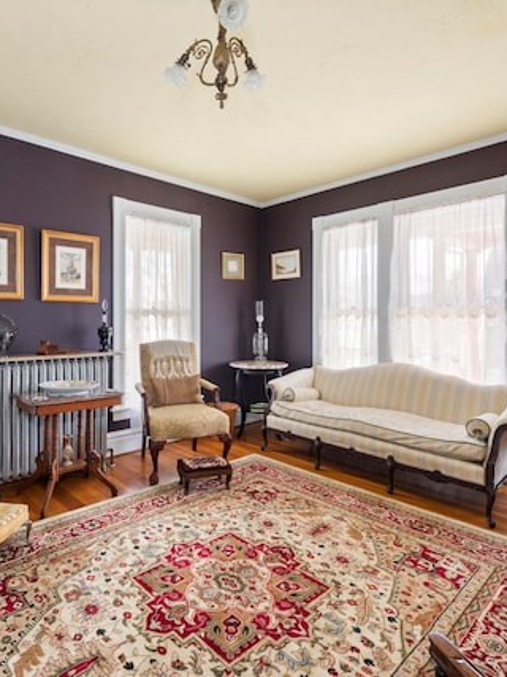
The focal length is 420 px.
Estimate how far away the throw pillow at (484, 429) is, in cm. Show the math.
Edges: (465, 425), (496, 425)
Actual size ≈ 21.1 cm
Size in pixels = 496 − 465 = 31 px
Distance = focal length × actual size ÷ size in pixels = 420 × 21.1 ÷ 31 = 285.9 cm
